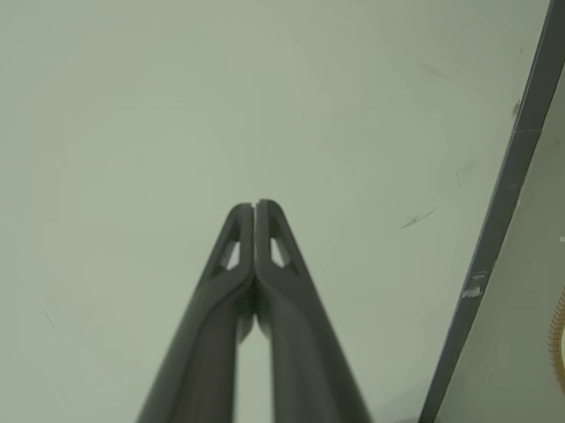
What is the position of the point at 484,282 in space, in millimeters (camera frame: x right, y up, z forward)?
(380, -133, 851)

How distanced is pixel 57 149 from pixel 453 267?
27.60 inches

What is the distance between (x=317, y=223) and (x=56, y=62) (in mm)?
439

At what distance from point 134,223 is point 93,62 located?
250 mm

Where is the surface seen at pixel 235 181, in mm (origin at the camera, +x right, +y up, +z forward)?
(-67, 43, 618)

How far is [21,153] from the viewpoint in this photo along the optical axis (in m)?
0.517

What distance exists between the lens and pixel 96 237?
626 millimetres

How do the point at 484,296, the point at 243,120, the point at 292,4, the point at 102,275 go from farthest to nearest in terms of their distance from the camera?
the point at 484,296 > the point at 102,275 > the point at 243,120 > the point at 292,4

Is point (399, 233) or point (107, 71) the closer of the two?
point (107, 71)

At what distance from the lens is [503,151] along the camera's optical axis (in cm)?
67.2

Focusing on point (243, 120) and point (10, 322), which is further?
point (10, 322)

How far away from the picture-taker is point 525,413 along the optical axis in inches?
30.50

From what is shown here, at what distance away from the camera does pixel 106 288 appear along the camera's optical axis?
694 millimetres

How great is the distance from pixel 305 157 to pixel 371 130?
0.097 meters

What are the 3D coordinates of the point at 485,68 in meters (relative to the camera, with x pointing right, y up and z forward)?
(0.263, 0.187, 0.576)

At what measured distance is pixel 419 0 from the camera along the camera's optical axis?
0.503 m

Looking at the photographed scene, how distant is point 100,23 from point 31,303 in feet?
1.580

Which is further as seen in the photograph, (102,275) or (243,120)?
(102,275)

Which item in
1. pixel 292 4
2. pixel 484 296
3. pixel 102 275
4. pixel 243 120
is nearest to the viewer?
pixel 292 4

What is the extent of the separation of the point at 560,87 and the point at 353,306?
1.617 ft

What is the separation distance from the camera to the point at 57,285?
666mm

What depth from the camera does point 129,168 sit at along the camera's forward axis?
0.568 meters

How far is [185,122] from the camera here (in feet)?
1.781
